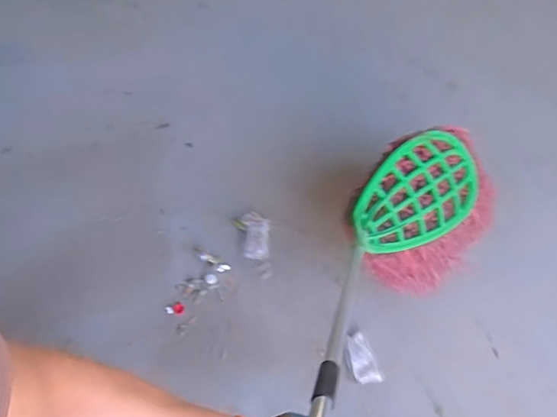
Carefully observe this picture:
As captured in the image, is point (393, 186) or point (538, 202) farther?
point (538, 202)

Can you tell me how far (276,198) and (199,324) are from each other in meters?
0.713

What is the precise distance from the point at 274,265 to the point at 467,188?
67.4cm

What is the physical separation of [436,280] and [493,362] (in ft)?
1.056

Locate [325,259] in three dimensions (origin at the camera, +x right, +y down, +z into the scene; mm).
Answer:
(158, 172, 1614)

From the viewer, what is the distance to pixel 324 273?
1592 mm

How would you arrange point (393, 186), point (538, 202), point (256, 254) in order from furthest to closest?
point (538, 202) → point (256, 254) → point (393, 186)

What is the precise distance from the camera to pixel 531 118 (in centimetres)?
218.4

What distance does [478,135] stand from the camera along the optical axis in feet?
7.409

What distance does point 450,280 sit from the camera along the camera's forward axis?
63.83 inches

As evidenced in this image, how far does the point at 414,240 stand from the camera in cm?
135.4

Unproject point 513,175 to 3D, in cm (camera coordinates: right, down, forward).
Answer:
(107.3, -15.2, 218.0)

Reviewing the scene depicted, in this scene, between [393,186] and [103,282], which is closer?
[393,186]

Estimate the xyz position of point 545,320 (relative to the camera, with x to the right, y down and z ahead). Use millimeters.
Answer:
(899, 376, 1601)

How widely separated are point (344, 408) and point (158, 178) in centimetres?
109.3

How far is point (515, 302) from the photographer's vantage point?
5.367ft

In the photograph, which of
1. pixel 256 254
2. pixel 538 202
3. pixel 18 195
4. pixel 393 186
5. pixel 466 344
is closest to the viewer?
pixel 393 186

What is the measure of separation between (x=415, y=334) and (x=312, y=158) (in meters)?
0.967

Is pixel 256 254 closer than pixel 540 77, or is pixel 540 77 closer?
pixel 256 254

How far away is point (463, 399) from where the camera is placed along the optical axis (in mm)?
1363

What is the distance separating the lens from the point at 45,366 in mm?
351

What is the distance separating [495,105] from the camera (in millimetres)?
2235

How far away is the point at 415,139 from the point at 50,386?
1237 mm
